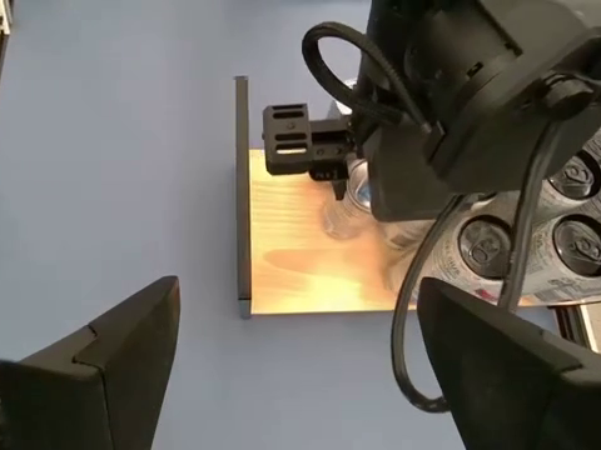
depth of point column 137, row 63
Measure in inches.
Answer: I'd estimate 21.4 in.
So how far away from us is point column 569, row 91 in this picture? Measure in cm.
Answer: 14.0 cm, roughly.
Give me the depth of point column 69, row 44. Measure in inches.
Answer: Somewhere near 20.9 in.
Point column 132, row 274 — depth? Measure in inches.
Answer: 18.1 in.
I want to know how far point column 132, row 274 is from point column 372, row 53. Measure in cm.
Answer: 37.0 cm or so.
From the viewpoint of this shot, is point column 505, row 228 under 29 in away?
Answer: yes
